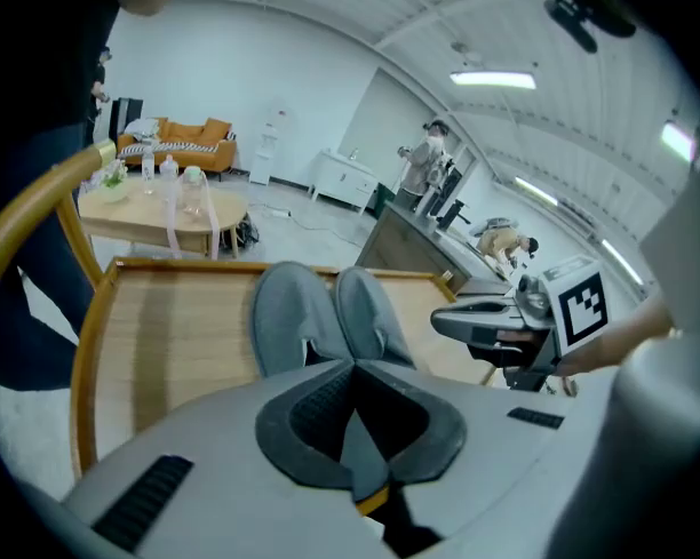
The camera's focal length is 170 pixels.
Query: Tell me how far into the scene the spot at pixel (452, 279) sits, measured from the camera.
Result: 45.0cm
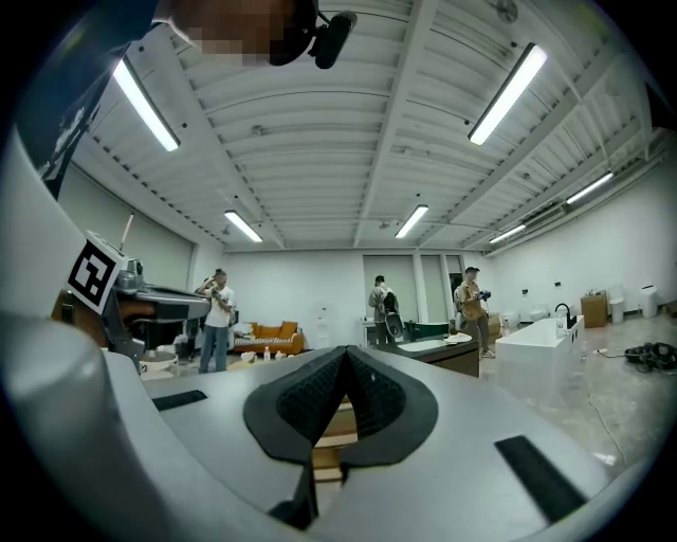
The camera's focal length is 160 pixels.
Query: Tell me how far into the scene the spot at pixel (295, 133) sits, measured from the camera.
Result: 137.1cm
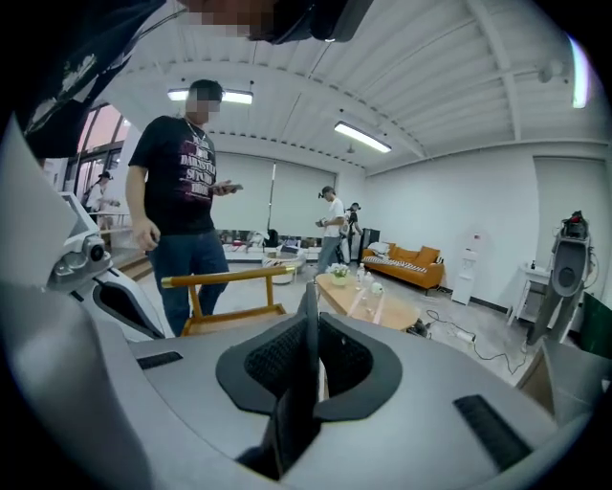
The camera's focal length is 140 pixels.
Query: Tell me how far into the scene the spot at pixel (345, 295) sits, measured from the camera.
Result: 108.8cm
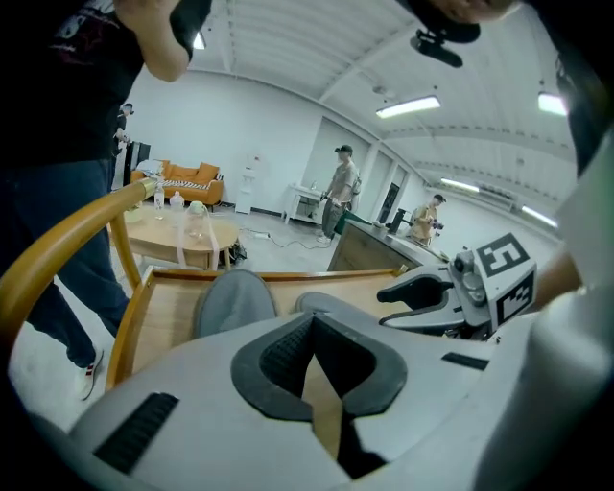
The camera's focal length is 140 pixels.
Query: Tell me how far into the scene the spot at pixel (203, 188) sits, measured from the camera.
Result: 211.0cm
